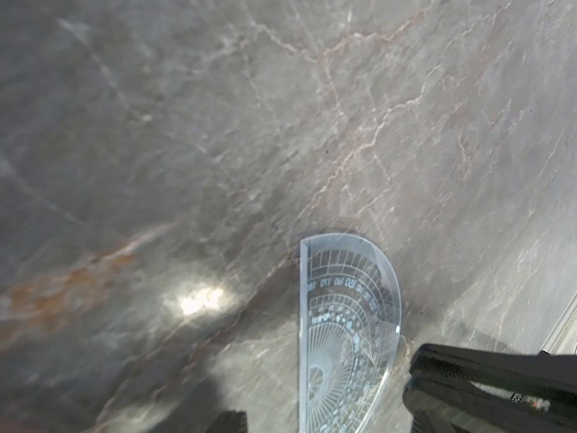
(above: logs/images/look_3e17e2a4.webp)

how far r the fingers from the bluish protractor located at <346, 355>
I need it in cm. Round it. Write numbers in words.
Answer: four centimetres
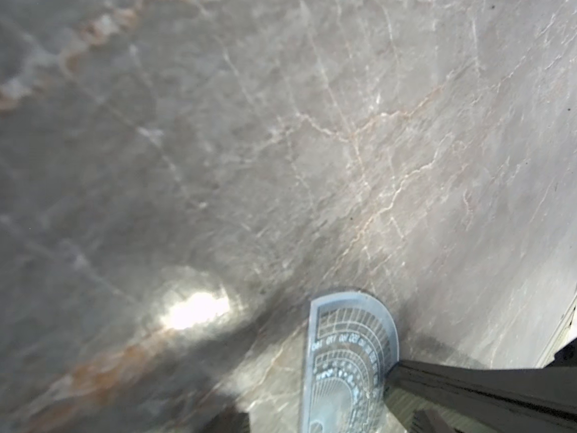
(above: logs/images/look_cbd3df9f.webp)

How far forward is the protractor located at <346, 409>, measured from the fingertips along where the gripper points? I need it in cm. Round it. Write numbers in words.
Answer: three centimetres
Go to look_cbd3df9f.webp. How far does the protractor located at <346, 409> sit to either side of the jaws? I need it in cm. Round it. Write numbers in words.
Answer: one centimetre to the right
